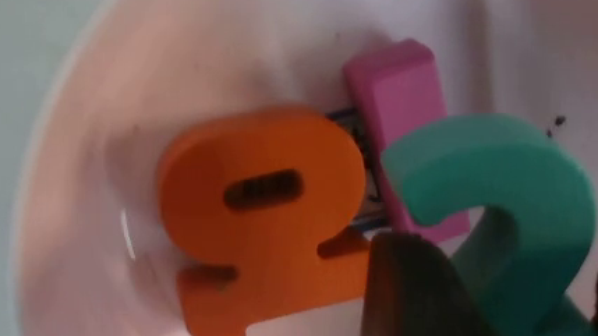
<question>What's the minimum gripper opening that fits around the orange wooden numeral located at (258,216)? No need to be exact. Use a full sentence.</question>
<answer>The width of the orange wooden numeral located at (258,216) is 3 centimeters.</answer>
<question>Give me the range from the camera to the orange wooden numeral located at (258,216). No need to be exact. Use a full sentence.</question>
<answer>The range from the camera to the orange wooden numeral located at (258,216) is 15 centimeters.</answer>
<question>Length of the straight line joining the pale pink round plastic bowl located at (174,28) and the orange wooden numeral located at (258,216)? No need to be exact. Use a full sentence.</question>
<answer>Measured point to point, the pale pink round plastic bowl located at (174,28) and the orange wooden numeral located at (258,216) are 4 centimeters apart.</answer>
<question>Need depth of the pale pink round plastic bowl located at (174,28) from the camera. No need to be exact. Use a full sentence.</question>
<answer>In this image, the depth of the pale pink round plastic bowl located at (174,28) is roughly 15 centimeters.</answer>
